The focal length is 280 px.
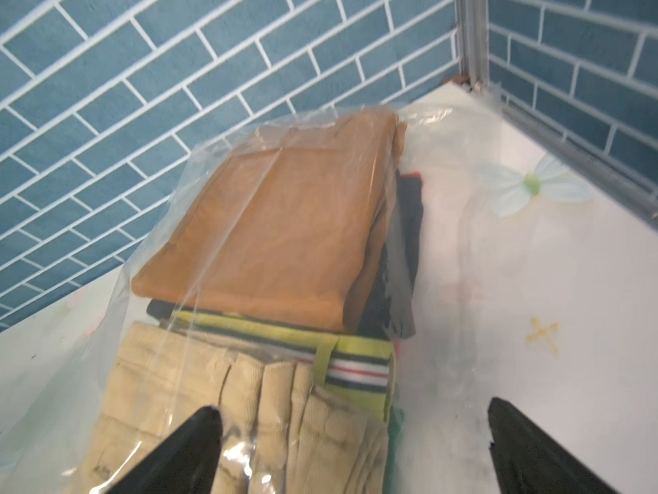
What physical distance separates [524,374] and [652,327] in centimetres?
9.3

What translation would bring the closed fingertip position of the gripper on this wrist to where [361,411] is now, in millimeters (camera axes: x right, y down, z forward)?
(13, 40, 72)

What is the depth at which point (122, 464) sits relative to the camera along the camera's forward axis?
20.6 centimetres

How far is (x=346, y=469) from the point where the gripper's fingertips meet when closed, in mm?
81

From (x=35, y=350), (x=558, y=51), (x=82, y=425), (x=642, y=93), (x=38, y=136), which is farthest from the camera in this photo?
(x=35, y=350)

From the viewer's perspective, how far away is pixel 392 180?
279 mm

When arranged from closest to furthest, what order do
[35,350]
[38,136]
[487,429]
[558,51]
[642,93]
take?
1. [487,429]
2. [642,93]
3. [558,51]
4. [38,136]
5. [35,350]

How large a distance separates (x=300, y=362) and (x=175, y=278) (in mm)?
160

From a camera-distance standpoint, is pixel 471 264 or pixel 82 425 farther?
pixel 82 425

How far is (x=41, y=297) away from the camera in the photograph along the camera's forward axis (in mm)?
661

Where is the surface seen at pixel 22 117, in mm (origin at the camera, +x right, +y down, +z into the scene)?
(-452, -179, 447)

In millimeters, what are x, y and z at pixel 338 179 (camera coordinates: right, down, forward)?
(10, -61, 275)

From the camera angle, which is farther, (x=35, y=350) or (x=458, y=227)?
(x=35, y=350)

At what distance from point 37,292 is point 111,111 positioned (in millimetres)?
468

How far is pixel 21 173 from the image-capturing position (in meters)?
0.499

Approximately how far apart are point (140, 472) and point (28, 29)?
55.2 centimetres

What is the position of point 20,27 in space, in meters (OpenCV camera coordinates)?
(-0.385, -0.256, 0.382)

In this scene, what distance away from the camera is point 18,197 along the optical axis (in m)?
0.523

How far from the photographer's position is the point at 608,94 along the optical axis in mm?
280

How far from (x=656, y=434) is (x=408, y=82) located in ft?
1.571

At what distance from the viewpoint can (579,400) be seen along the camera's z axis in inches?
7.05

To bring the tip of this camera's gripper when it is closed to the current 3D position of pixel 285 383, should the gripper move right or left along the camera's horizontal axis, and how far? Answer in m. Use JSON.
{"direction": "left", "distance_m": 0.033}

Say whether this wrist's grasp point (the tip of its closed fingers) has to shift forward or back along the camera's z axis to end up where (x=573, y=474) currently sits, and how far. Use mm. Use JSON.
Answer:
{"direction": "back", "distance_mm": 36}

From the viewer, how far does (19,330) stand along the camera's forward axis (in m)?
0.623

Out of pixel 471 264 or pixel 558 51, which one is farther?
pixel 558 51

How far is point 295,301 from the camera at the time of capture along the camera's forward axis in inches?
8.21

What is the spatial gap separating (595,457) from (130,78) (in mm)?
632
